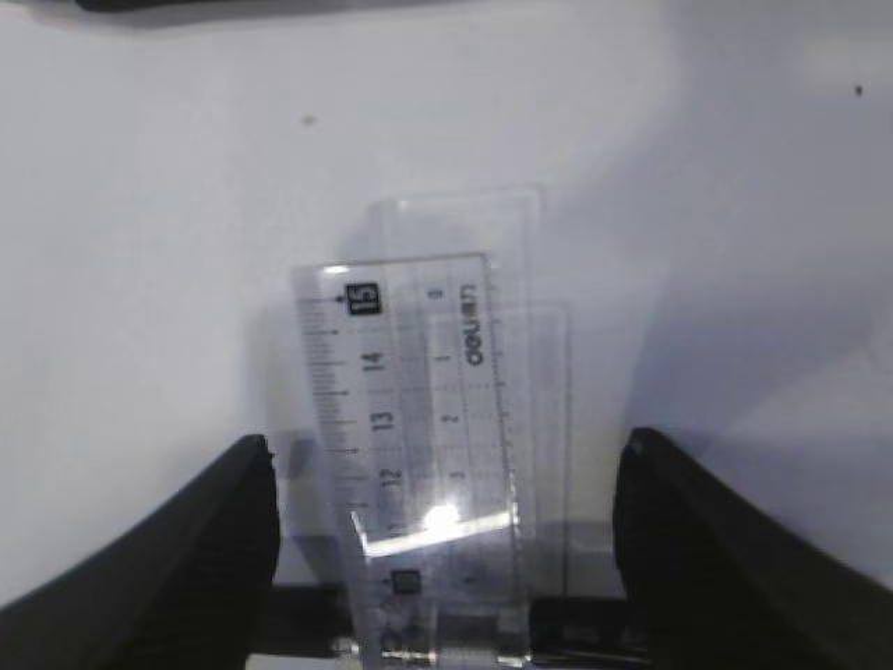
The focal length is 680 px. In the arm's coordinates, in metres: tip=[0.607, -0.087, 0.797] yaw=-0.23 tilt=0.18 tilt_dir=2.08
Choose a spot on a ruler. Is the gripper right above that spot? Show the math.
Ruler: pixel (401, 334)
Spot straight below the gripper: (442, 452)
Gap right in the image ≈ -0.004 m
Gap up in the image ≈ 0.028 m
Image right, in the arm's axes = (cos(yaw), sin(yaw)) = (cos(-0.23), sin(-0.23)) = (0.974, -0.228)
Image up, in the arm's axes = (-sin(yaw), cos(yaw)) = (0.228, 0.974)
Move = gap right · image right + gap up · image up = -0.004 · (0.974, -0.228) + 0.028 · (0.228, 0.974) = (0.002, 0.028) m
Goal = tip + move = (0.607, -0.087) + (0.002, 0.028) = (0.609, -0.059) m
Length of the move = √(0.002² + 0.028²) = 0.028 m
Lined up (within 0.02 m)? 0.028 ≥ 0.02, so no
